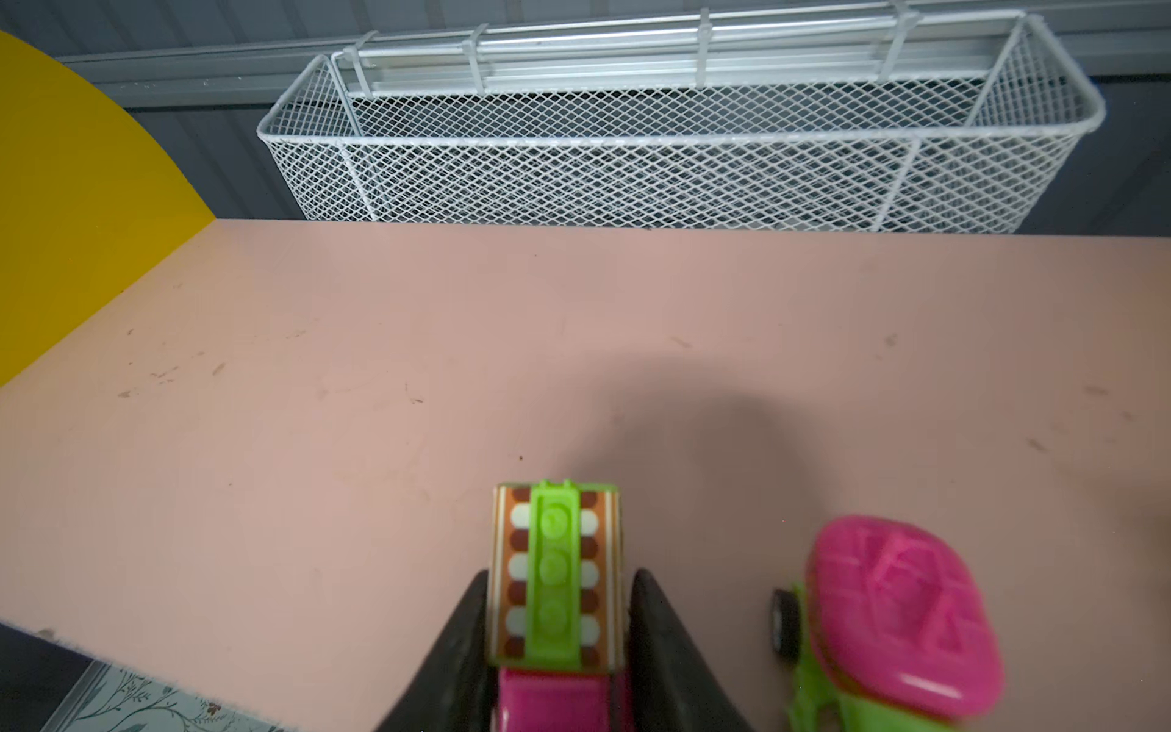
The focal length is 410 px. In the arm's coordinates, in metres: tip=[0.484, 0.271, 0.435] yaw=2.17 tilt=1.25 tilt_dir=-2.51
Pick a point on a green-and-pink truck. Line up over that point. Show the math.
Green-and-pink truck: at (553, 550)
Spot straight below the gripper: (560, 590)
Error right in the picture: about 0.002 m
Error up in the picture: about -0.002 m
Picture right, in the arm's axes = (cos(yaw), sin(yaw)) = (cos(2.17), sin(2.17)) = (-0.564, 0.826)
Picture up, in the arm's axes = (-sin(yaw), cos(yaw)) = (-0.826, -0.564)
Move = error right * picture right + error up * picture up = 0.002 * (-0.564, 0.826) + (-0.002) * (-0.826, -0.564) = (0.001, 0.003) m
Target = tip + move = (0.484, 0.271) + (0.001, 0.003) = (0.485, 0.274) m
Length of the move = sqrt(0.001^2 + 0.003^2) = 0.003 m
Lined up before the move (within 0.02 m)? 0.003 < 0.02, so yes
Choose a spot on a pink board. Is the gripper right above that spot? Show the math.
Pink board: at (379, 379)
Spot straight below the gripper: (560, 590)
Error right in the picture: about -0.073 m
Error up in the picture: about 0.079 m
Picture right, in the arm's axes = (cos(yaw), sin(yaw)) = (cos(2.17), sin(2.17)) = (-0.564, 0.826)
Picture up, in the arm's axes = (-sin(yaw), cos(yaw)) = (-0.826, -0.564)
Move = error right * picture right + error up * picture up = -0.073 * (-0.564, 0.826) + 0.079 * (-0.826, -0.564) = (-0.024, -0.105) m
Target = tip + move = (0.484, 0.271) + (-0.024, -0.105) = (0.460, 0.166) m
Length of the move = sqrt((-0.024)^2 + (-0.105)^2) = 0.108 m
Lined up (within 0.02 m)? 0.108 >= 0.02, so no
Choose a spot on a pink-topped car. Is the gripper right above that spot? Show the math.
Pink-topped car: at (901, 614)
Spot straight below the gripper: (560, 590)
Error right in the picture: about 0.060 m
Error up in the picture: about -0.012 m
Picture right, in the arm's axes = (cos(yaw), sin(yaw)) = (cos(2.17), sin(2.17)) = (-0.564, 0.826)
Picture up, in the arm's axes = (-sin(yaw), cos(yaw)) = (-0.826, -0.564)
Move = error right * picture right + error up * picture up = 0.060 * (-0.564, 0.826) + (-0.012) * (-0.826, -0.564) = (-0.024, 0.056) m
Target = tip + move = (0.484, 0.271) + (-0.024, 0.056) = (0.460, 0.327) m
Length of the move = sqrt((-0.024)^2 + 0.056^2) = 0.061 m
Lined up (within 0.02 m)? 0.061 >= 0.02, so no
